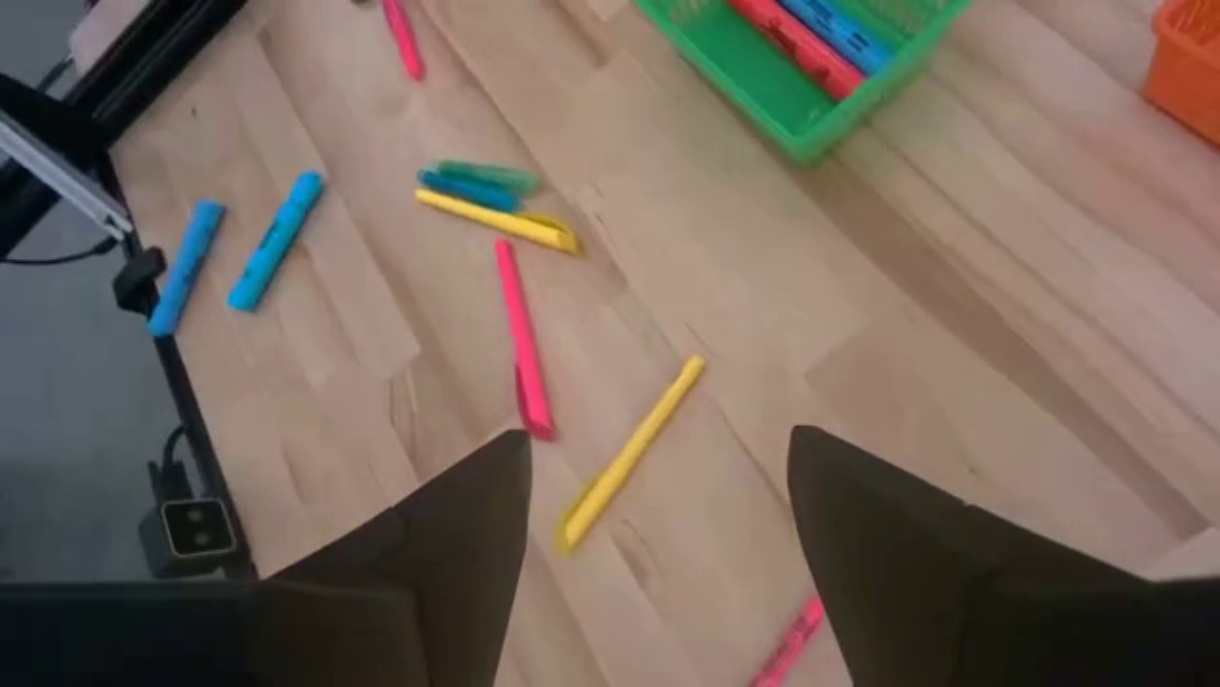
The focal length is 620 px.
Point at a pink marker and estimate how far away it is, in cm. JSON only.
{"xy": [530, 390], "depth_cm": 37.6}
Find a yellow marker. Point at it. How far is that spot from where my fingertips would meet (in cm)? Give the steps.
Where the fingertips would meet: pixel (664, 453), depth ≈ 10.9 cm
Yellow marker: pixel (603, 487), depth ≈ 34.9 cm
Ahead = object depth − fingertip depth = 34.9 − 10.9 = 24.0 cm
Right of the fingertips ≈ -1.1 cm
Down from the fingertips ≈ 6.0 cm
Total distance = √(ahead² + right² + down²) = √(24.0² + (-1.1)² + 6.0²) = 24.8 cm
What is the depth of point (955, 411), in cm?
30.1
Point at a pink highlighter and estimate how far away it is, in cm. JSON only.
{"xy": [405, 27], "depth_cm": 48.6}
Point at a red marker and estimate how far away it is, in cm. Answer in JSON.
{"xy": [832, 73], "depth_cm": 33.5}
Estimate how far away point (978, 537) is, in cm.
6.7
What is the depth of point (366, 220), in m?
0.464
